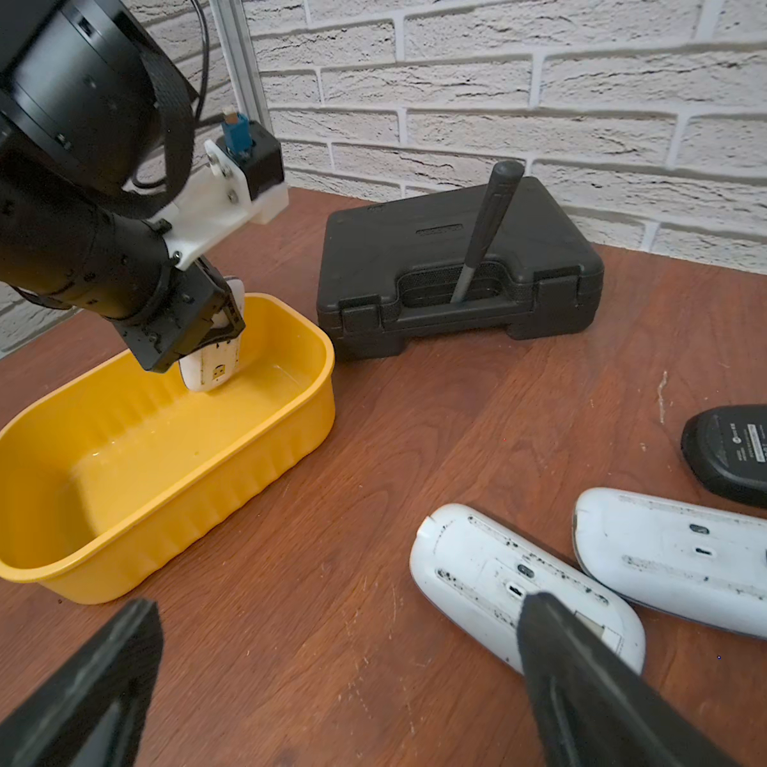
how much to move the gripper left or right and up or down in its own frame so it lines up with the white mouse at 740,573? It's 19.2 cm to the right and 8.4 cm down.
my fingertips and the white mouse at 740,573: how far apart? The white mouse at 740,573 is 22.6 cm away.
